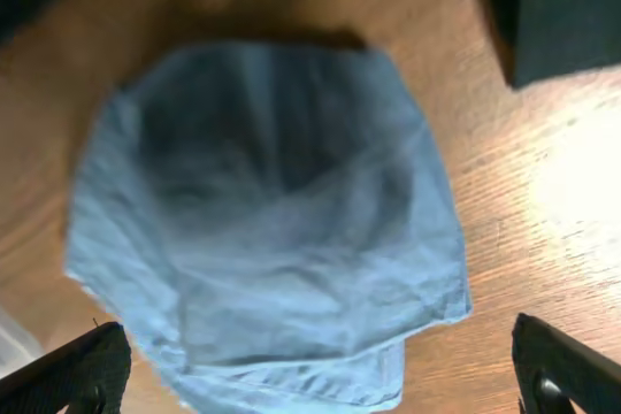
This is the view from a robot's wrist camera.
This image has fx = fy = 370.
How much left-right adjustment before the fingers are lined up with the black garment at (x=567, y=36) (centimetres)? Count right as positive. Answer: 8.2
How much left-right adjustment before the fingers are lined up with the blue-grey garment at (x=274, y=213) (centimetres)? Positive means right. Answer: -1.2
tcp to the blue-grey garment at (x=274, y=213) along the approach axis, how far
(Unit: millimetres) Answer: 57
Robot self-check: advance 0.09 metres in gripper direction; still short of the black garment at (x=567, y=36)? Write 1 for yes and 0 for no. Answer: 0
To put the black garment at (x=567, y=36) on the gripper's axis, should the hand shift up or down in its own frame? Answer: up
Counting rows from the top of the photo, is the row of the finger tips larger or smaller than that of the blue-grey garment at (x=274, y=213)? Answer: larger
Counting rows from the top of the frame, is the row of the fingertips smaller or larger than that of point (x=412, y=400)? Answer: smaller
